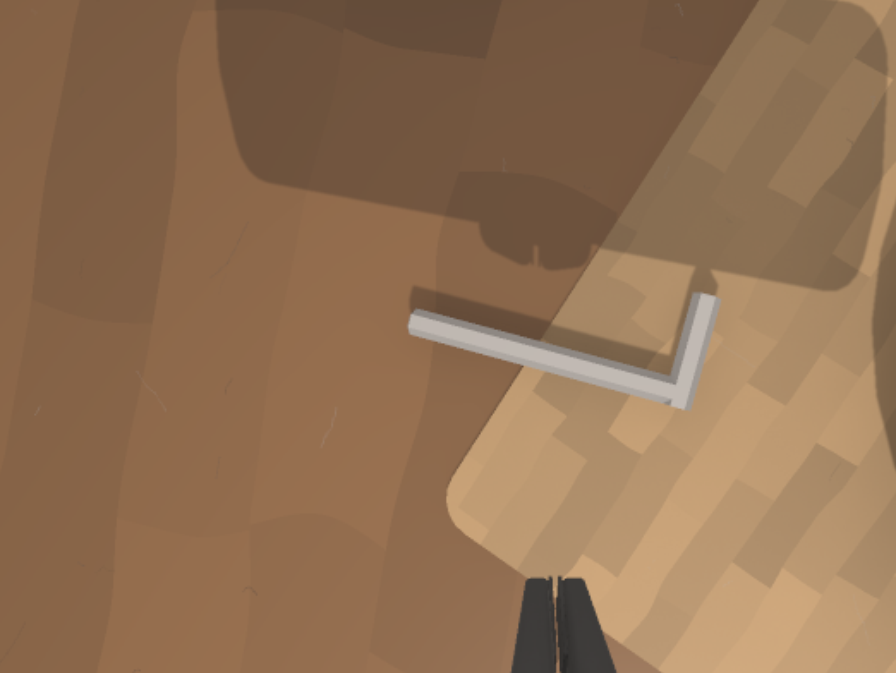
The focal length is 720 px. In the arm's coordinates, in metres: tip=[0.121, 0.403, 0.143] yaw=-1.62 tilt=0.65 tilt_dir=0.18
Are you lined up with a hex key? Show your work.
Hex key: at (582, 363)
Where the gripper would land, going straight down: (577, 520)
Offset right in the picture ≈ 0.001 m
Offset up in the picture ≈ 0.043 m
Picture right, in the arm's axes = (cos(yaw), sin(yaw)) = (cos(-1.62), sin(-1.62)) = (-0.049, -0.999)
Picture up, in the arm's axes = (-sin(yaw), cos(yaw)) = (0.999, -0.049)
Move = offset right × picture right + offset up × picture up = 0.001 × (-0.049, -0.999) + 0.043 × (0.999, -0.049) = (0.043, -0.003) m
Goal = tip + move = (0.121, 0.403) + (0.043, -0.003) = (0.164, 0.400) m
Length of the move = √(0.043² + (-0.003)²) = 0.043 m
Lined up (within 0.02 m)? 0.043 ≥ 0.02, so no
